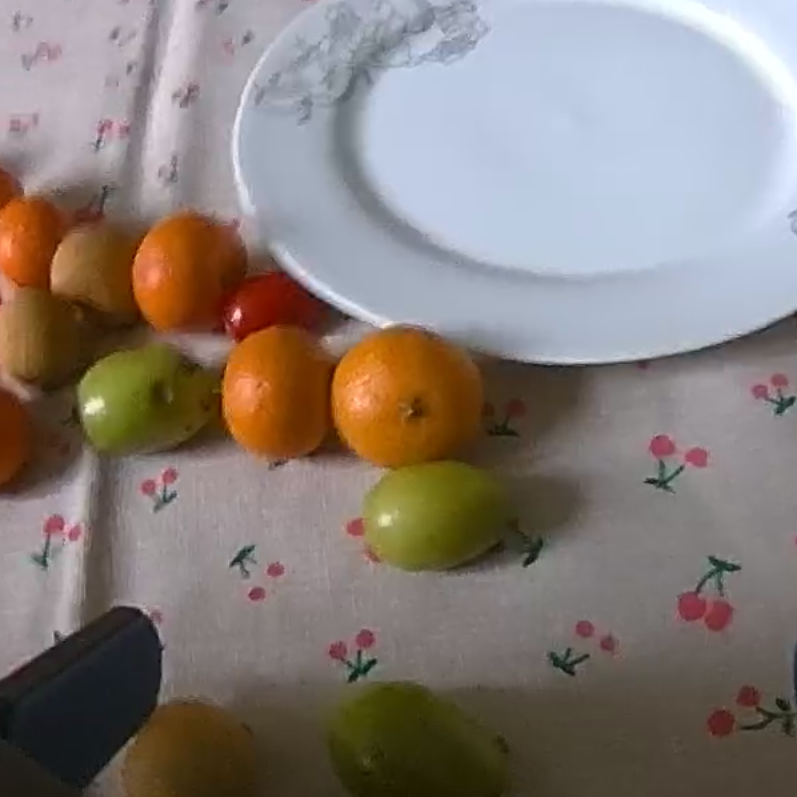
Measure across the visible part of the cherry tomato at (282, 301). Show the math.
True size ≈ 2.4 cm
Endpoints: (224, 311), (315, 297)
Size in the image = sqrt((315 - 224)^2 + (311 - 297)^2) = 92 px
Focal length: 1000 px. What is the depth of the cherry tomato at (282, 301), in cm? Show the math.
Distance from the camera = focal length * true size / size in the image = 1000 * 2.4 / 92 = 26.1 cm
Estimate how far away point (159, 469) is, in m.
0.238
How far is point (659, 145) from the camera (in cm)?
28.5
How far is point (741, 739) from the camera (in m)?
0.187
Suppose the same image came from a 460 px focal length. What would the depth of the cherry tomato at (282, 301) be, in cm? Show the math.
Distance from the camera = focal length * true size / size in the image = 460 * 2.4 / 92 = 12.0 cm
